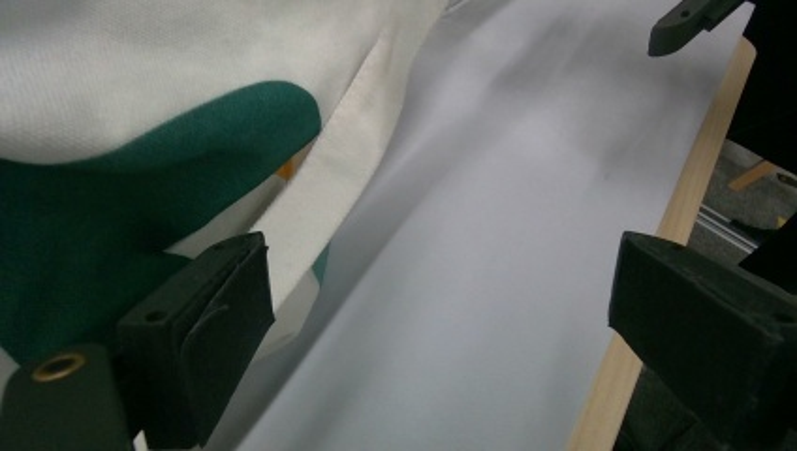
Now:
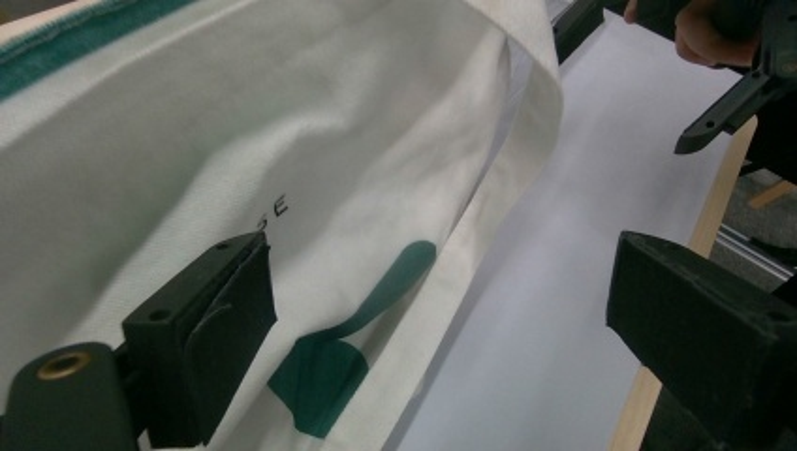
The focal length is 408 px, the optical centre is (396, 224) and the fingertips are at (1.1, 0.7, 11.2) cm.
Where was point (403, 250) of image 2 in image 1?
[248, 86]
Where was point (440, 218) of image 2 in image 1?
[327, 65]
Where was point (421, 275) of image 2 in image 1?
[299, 149]
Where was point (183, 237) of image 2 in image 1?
out of view
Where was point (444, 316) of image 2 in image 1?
[332, 212]
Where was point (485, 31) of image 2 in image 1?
out of view
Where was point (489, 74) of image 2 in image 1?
out of view
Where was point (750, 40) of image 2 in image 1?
out of view
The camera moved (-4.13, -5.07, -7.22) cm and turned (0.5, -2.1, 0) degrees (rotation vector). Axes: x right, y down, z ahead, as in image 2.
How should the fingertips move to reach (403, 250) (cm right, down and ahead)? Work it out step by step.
Same point in image 1: (248, 86)
Lens distortion: small
Corrected for the turn = (248, 86) rotated by (-0.5, 2.1, 0) degrees = (265, 92)
Parallax in y = 92 − 250 = -158 px
Pixels from centre = 92 − 224 = -132 px
Depth = (focal length × move down − pixels from centre × move ahead) / parallax = (408 × (-5.07) − (-132) × (-7.22)) / (-158) = (-2068.56 − 953.04) / (-158) = -3021.6 / (-158) = 19.1 cm
Right of the camera = (x − centre x) × depth / focal length = (403 − 396) × 19.1 / 408 = 0.3 cm
Down from the camera = (y − centre y) × depth / focal length = (250 − 224) × 19.1 / 408 = 1.2 cm
Offset = (right, down, depth) − fingertips = (0.3, 1.2, 19.1) − (1.1, 0.7, 11.2) = (-0.8, 0.5, 7.9) cm
Between the fingers? no
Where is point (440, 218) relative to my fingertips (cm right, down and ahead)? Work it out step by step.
Same point in image 1: (327, 65)
Lens distortion: small
Corrected for the turn = (327, 65) rotated by (-0.5, 2.1, 0) degrees = (342, 70)
Parallax in y = 70 − 218 = -148 px
Pixels from centre = 70 − 224 = -154 px
Depth = (focal length × move down − pixels from centre × move ahead) / parallax = (408 × (-5.07) − (-154) × (-7.22)) / (-148) = (-2068.56 − 1111.88) / (-148) = -3180.44 / (-148) = 21.5 cm
Right of the camera = (x − centre x) × depth / focal length = (440 − 396) × 21.5 / 408 = 2.3 cm
Down from the camera = (y − centre y) × depth / focal length = (218 − 224) × 21.5 / 408 = -0.3 cm
Offset = (right, down, depth) − fingertips = (2.3, -0.3, 21.5) − (1.1, 0.7, 11.2) = (1.2, -1.0, 10.3) cm
Between the fingers? no
